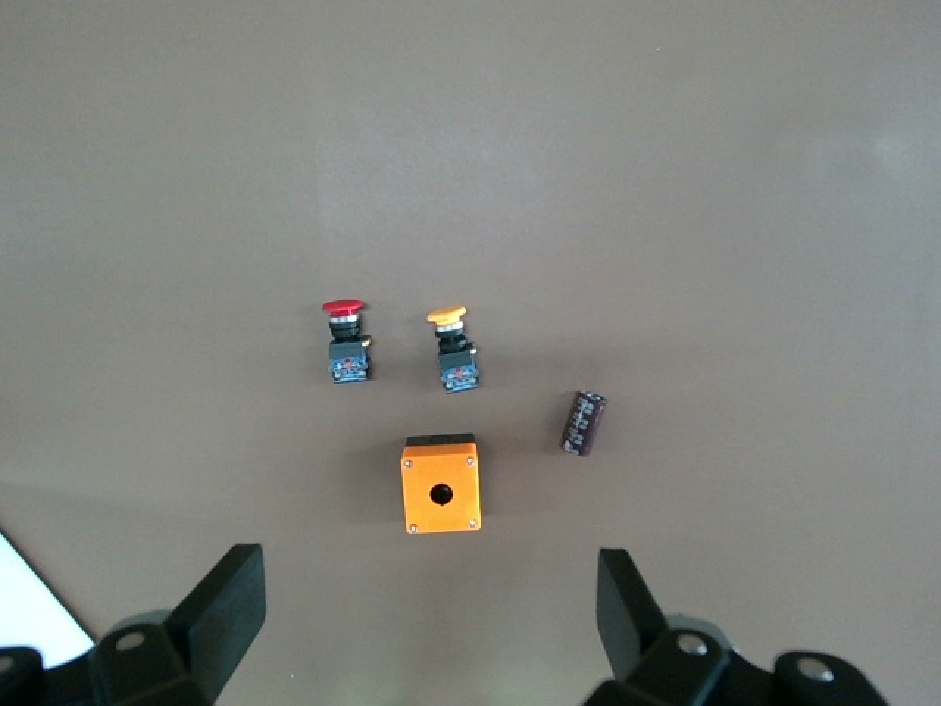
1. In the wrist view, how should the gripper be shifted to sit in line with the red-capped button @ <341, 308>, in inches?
Needs 4.4 inches to the left and 2.4 inches up to point at the red-capped button @ <341, 308>.
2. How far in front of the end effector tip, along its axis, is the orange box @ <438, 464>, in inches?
Around 14.3 inches forward.
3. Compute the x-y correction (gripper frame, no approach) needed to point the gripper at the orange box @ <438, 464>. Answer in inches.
Aligning the claw with the orange box @ <438, 464> in the end effector's frame takes 0.7 inches to the left and 3.3 inches down.
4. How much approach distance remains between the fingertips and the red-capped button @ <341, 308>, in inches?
15.2 inches from the fingertips.
